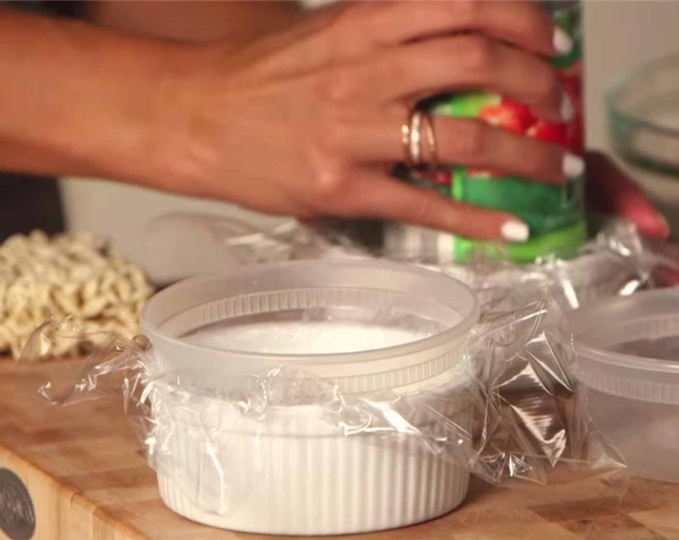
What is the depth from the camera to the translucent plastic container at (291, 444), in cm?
85.6
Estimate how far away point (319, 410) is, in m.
0.864
